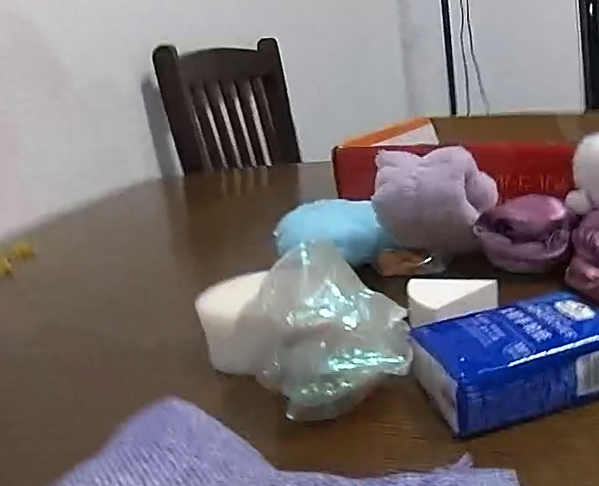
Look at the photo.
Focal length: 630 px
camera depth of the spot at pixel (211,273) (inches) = 17.5
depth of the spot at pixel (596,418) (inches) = 7.7
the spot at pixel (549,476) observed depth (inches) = 6.7
